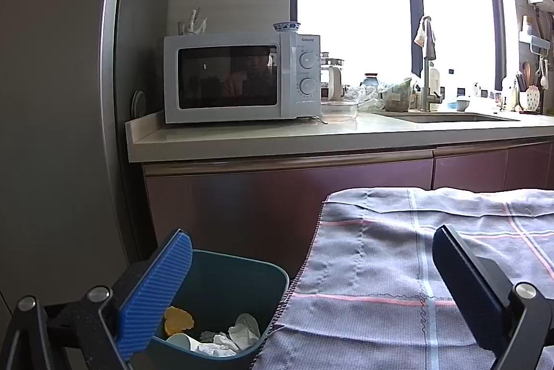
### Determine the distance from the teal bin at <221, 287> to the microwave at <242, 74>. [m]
0.556 metres

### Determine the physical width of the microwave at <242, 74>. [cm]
23.8 centimetres

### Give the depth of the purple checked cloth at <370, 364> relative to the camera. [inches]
6.7 inches

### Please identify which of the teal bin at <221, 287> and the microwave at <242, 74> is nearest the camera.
The teal bin

